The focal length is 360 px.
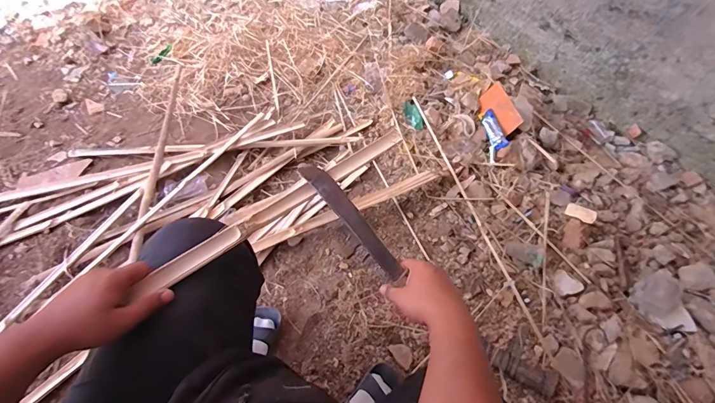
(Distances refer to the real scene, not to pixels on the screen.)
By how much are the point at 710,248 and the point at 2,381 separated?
1.588 meters

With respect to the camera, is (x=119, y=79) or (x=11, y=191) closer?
(x=11, y=191)

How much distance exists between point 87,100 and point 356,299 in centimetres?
112.3

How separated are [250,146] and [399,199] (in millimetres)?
483

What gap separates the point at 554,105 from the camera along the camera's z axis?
1.345m

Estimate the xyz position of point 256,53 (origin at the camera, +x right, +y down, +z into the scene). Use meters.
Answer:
(-0.362, -0.531, 1.312)

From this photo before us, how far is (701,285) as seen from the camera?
100.5cm

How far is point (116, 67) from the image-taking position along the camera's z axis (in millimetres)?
1340

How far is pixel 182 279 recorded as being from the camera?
47.2cm

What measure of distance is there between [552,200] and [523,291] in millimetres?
302

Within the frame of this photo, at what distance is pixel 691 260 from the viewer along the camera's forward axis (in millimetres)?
1067

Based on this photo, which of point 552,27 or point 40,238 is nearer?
point 40,238

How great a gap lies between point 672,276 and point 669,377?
30.1 cm

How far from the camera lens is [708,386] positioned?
851 millimetres

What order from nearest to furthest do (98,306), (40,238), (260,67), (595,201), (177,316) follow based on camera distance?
(98,306), (177,316), (40,238), (595,201), (260,67)

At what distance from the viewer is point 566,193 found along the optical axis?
3.594 feet

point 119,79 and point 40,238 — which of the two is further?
point 119,79

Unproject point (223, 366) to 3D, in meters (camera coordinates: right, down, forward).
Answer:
(-0.161, 0.197, 0.437)

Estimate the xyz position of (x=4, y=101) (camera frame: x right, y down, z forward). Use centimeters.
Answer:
(-116.4, -33.0, 120.3)

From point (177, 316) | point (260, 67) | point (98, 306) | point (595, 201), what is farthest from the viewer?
point (260, 67)

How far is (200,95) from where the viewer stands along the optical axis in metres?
1.253

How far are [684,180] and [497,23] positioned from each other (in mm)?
877

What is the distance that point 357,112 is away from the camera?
125.9cm
